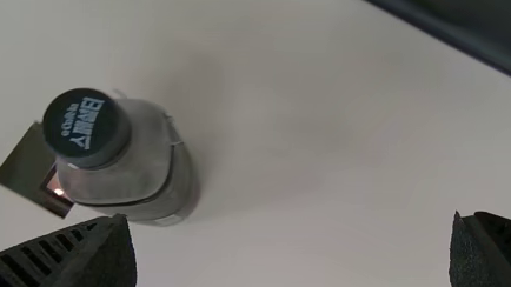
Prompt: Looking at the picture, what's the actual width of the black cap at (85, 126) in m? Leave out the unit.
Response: 0.041

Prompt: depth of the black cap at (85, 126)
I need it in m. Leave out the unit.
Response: 0.232

